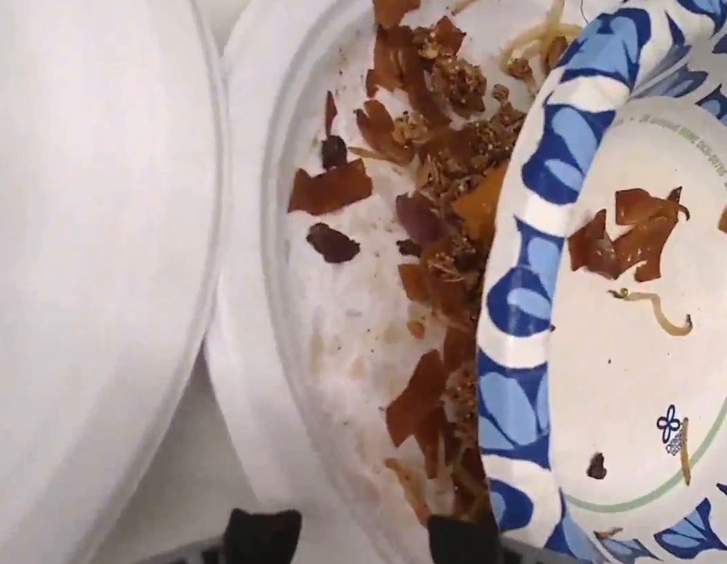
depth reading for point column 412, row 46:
21.5 centimetres
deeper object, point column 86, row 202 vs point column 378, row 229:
point column 378, row 229
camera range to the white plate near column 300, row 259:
17.7 centimetres
